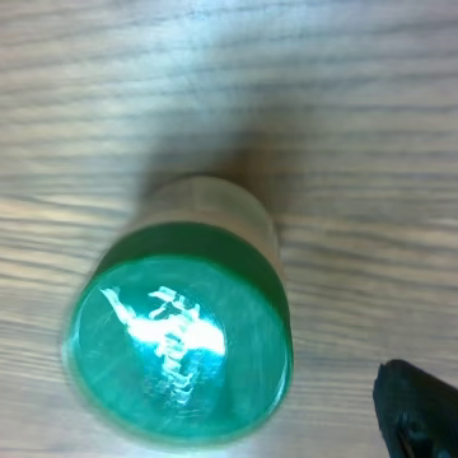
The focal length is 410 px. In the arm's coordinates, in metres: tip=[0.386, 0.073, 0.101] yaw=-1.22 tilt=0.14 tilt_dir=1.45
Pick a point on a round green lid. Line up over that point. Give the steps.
Round green lid: pixel (180, 342)
Spot straight below the gripper: (188, 335)
Offset right in the picture ≈ -0.002 m
Offset up in the picture ≈ -0.002 m
Picture right, in the arm's axes = (cos(yaw), sin(yaw)) = (cos(-1.22), sin(-1.22)) = (0.344, -0.939)
Picture up, in the arm's axes = (-sin(yaw), cos(yaw)) = (0.939, 0.344)
Move = offset right * picture right + offset up * picture up = -0.002 * (0.344, -0.939) + (-0.002) * (0.939, 0.344) = (-0.003, 0.001) m
Target = tip + move = (0.386, 0.073) + (-0.003, 0.001) = (0.383, 0.074) m
Distance to move = sqrt((-0.003)^2 + 0.001^2) = 0.003 m
Lined up to begin with (within 0.02 m)? 0.003 < 0.02, so yes
